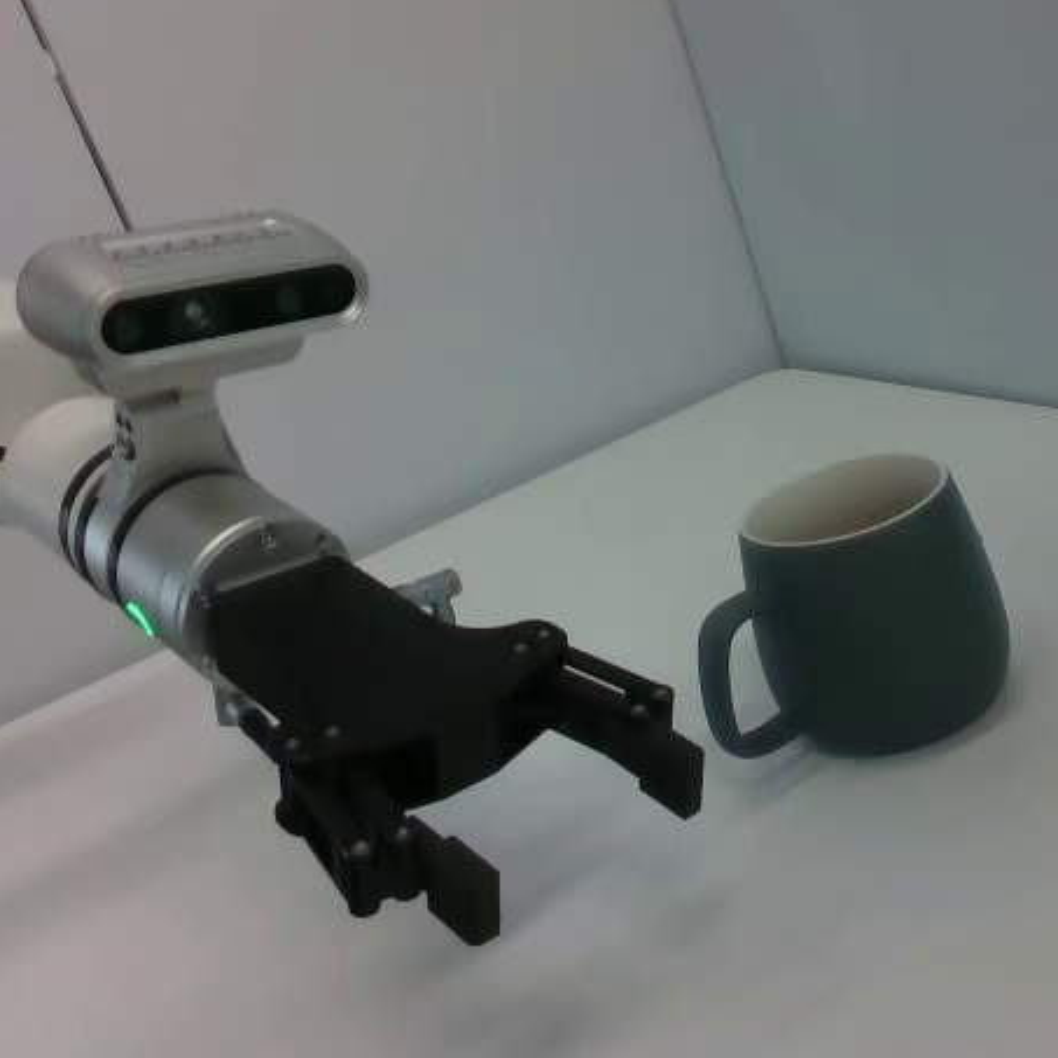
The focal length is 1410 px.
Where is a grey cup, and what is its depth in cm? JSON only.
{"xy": [874, 603], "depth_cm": 48.1}
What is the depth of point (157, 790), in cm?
66.7
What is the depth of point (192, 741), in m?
0.708
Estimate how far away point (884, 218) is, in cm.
83.9
